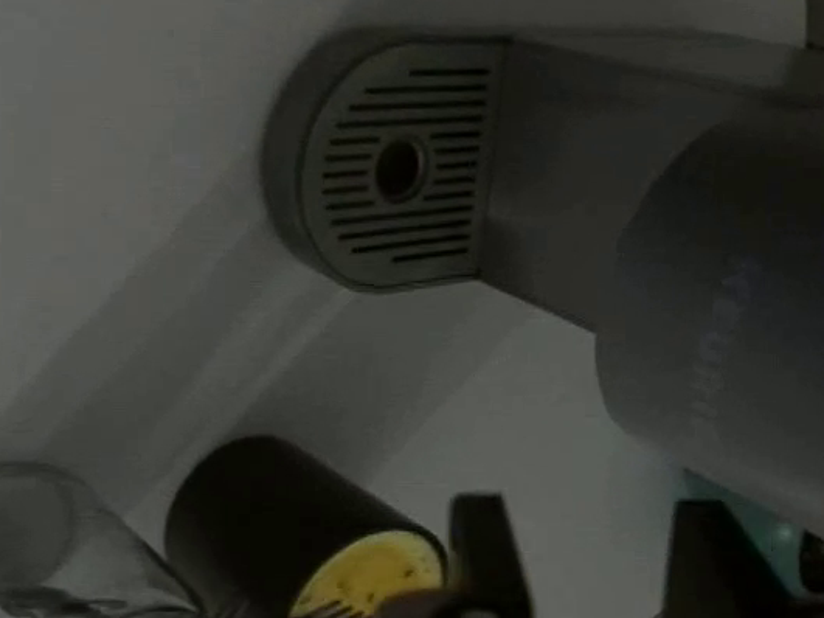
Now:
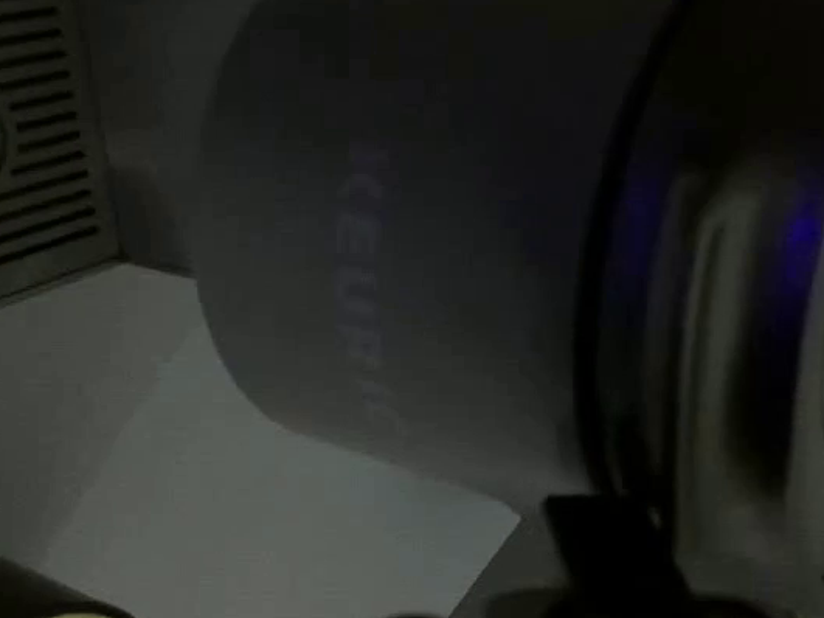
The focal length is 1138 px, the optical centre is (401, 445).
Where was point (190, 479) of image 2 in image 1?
[475, 452]
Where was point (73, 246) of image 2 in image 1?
[451, 259]
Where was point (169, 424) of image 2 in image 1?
[472, 406]
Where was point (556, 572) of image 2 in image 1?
on the gripper
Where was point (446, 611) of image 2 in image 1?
[640, 614]
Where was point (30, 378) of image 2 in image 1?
[387, 348]
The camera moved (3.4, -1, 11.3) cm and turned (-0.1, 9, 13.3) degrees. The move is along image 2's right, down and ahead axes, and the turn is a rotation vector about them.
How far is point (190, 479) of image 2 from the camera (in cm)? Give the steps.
Same point in image 1: (475, 452)
Lens distortion: small
With the camera's turn undone = (475, 452) rotated by (0.1, -9, -13.3) degrees = (297, 454)
Shift in x = 297 − 190 = 107 px
Pixels from centre = 297 − 401 = -104 px
Depth = (focal length × move right − pixels from centre × move ahead) ÷ shift = (1138 × 3.4 − (-104) × 11.3) ÷ 107 = (3869.2 − (-1175.2)) ÷ 107 = 5044.4 ÷ 107 = 47.1 cm
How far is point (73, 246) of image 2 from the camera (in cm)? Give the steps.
Same point in image 1: (451, 259)
Lens distortion: small
With the camera's turn undone = (451, 259) rotated by (0.1, -9, -13.3) degrees = (228, 270)
Shift in x = 228 − 73 = 155 px
Pixels from centre = 228 − 401 = -173 px
Depth = (focal length × move right − pixels from centre × move ahead) ÷ shift = (1138 × 3.4 − (-173) × 11.3) ÷ 155 = (3869.2 − (-1954.9)) ÷ 155 = 5824.1 ÷ 155 = 37.6 cm
